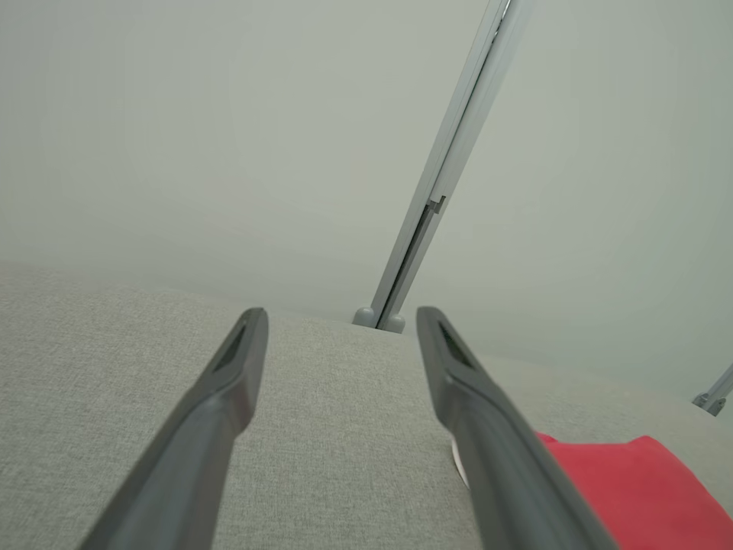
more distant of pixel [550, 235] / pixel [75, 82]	Pixel [550, 235]
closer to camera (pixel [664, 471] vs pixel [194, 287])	Pixel [664, 471]
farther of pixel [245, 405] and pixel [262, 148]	Pixel [262, 148]
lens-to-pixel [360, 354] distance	0.380 m
